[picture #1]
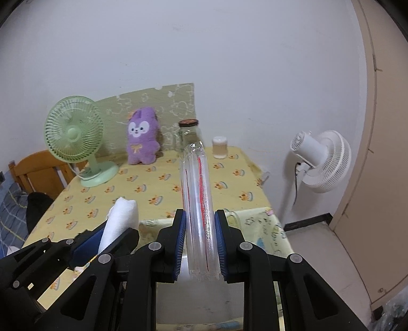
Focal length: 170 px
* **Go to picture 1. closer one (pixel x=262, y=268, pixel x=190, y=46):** pixel x=262, y=268
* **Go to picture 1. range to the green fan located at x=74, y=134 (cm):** 36.5
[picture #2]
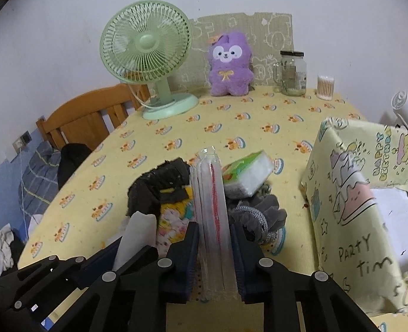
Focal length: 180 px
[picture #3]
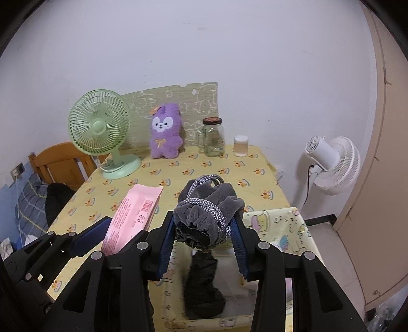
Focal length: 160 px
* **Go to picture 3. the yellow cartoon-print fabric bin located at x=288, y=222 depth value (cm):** 22.6
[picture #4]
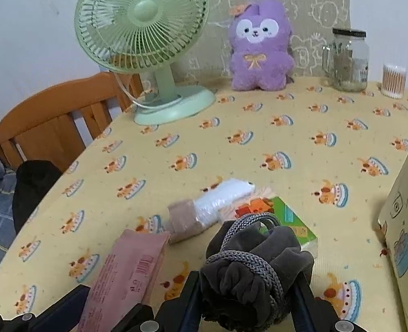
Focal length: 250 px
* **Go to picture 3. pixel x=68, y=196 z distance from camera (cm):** 69.0
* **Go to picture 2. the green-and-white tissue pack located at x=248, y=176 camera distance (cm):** 15.6
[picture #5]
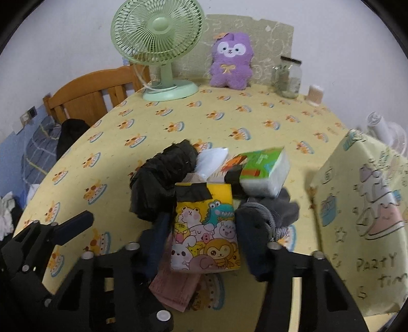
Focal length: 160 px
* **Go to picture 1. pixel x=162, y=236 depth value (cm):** 8.7
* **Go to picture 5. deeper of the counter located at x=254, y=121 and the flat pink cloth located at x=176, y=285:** counter
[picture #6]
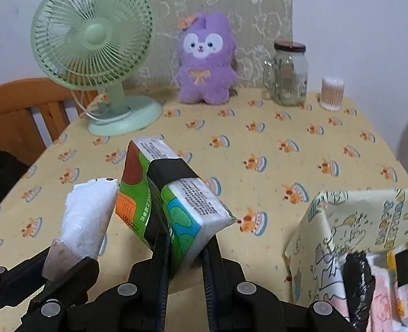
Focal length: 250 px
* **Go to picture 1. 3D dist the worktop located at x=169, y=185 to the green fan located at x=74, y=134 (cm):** 32.8
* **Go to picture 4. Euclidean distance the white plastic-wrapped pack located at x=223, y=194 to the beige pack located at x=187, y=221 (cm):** 4.2
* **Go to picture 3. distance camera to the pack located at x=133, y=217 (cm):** 13.4
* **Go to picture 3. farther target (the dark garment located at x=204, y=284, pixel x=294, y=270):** dark garment located at x=204, y=284
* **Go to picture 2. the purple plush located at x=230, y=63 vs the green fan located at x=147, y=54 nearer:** green fan
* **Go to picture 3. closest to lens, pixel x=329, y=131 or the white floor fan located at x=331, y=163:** white floor fan located at x=331, y=163
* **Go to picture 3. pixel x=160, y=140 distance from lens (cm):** 57.4
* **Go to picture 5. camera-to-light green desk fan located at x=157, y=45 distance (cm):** 26.3
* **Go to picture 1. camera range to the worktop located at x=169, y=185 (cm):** 46.7
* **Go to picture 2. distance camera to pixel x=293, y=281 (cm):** 6.1
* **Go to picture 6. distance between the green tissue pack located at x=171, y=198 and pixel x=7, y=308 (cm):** 26.7
